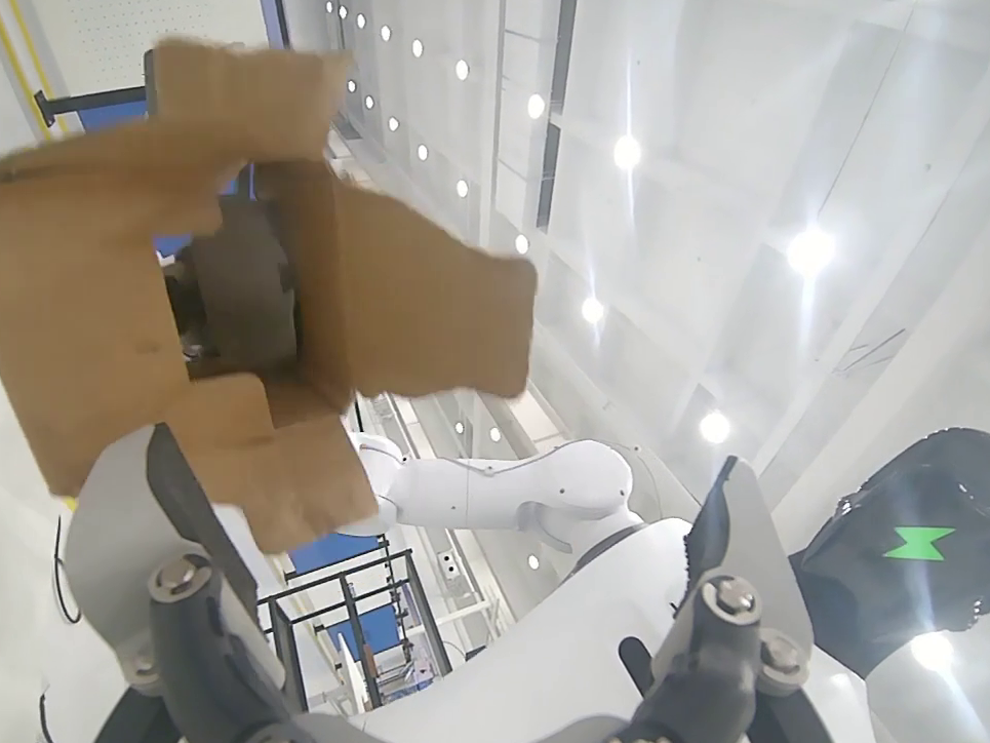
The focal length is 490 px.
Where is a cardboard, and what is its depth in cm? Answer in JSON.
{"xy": [48, 229], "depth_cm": 10.2}
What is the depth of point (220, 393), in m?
0.14
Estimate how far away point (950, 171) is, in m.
2.79
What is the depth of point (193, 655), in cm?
7.1
